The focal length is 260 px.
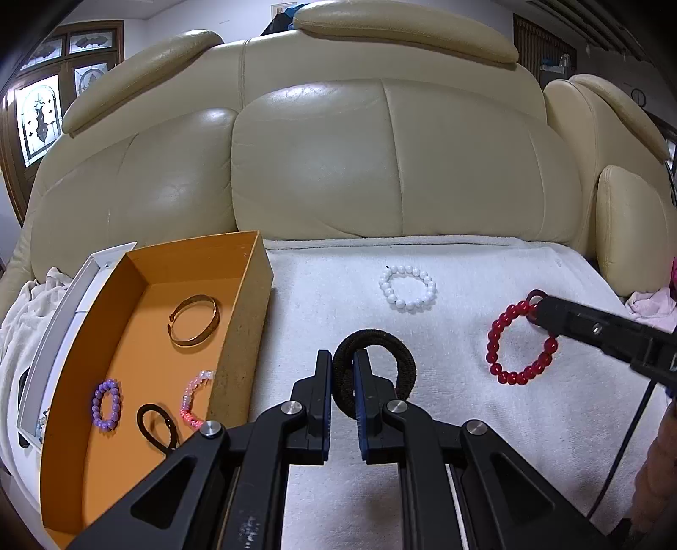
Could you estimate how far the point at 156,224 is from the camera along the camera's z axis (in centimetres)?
33.0

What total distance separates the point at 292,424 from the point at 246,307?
13.9 centimetres

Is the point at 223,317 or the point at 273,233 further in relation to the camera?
the point at 273,233

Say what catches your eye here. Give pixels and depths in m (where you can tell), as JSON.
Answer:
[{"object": "thin black hair tie", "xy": [154, 425]}, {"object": "red bracelet", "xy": [503, 368]}, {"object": "towel", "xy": [458, 395], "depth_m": 0.182}, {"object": "pink bead bracelet", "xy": [192, 400]}, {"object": "gold bangle", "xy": [194, 319]}, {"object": "thick black hair tie", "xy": [381, 342]}]

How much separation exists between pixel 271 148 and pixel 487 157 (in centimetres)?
32.1

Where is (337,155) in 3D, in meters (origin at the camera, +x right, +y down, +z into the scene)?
(-0.001, -0.178, 0.312)

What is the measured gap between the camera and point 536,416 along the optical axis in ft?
0.518

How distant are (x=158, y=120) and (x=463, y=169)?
0.584 metres

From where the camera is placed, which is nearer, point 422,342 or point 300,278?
point 422,342

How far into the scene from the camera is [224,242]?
244 mm

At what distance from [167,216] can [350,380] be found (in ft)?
1.260

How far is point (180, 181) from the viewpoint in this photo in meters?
0.329

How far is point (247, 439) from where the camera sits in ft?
0.222

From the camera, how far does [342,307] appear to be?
0.256 metres

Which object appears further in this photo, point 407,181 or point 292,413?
point 407,181

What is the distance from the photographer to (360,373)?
3.88 inches

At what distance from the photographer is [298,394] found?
90mm

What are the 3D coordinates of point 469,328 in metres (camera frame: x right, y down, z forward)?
(0.129, 0.037, 0.230)
